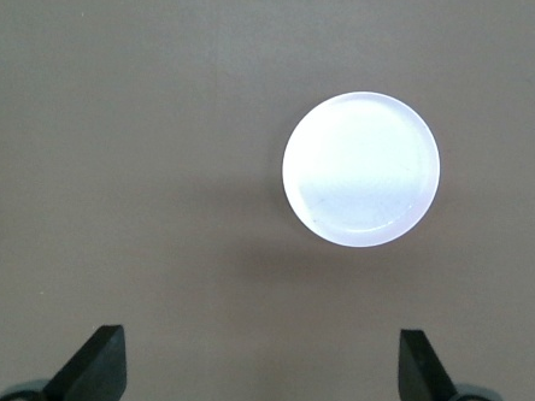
* **delta to the white plate at (362, 170) (gripper frame):** Right 3.6 inches, up 0.5 inches, forward 15.8 inches.
